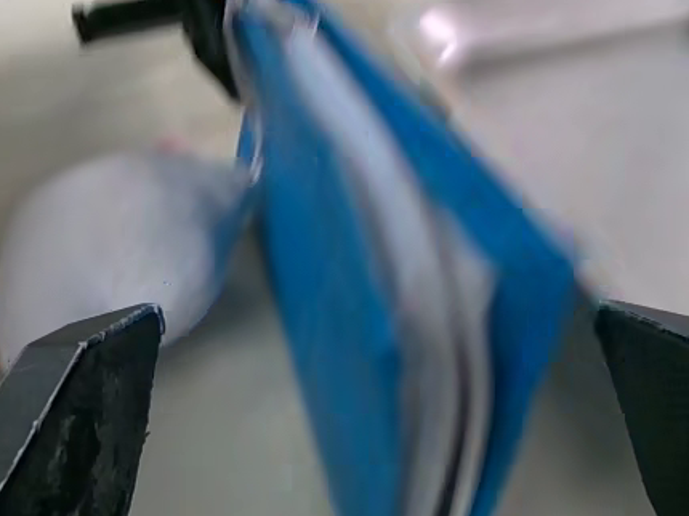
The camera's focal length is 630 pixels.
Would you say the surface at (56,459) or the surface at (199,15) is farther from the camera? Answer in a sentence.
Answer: Comparing the surface at (199,15) and the surface at (56,459), the more distant object is the surface at (199,15).
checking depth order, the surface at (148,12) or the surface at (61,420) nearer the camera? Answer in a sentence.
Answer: In the comparison between the surface at (148,12) and the surface at (61,420), the closer to the camera is the surface at (61,420).
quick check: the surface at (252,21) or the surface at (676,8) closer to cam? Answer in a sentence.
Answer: Of the surface at (676,8) and the surface at (252,21), the one nearer the lens is the surface at (252,21).
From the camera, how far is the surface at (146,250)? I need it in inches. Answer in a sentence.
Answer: The photo places the surface at (146,250) at a depth of 6.0 in.
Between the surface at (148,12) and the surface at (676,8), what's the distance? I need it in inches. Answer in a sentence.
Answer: The distance from the surface at (148,12) to the surface at (676,8) is 9.5 in.
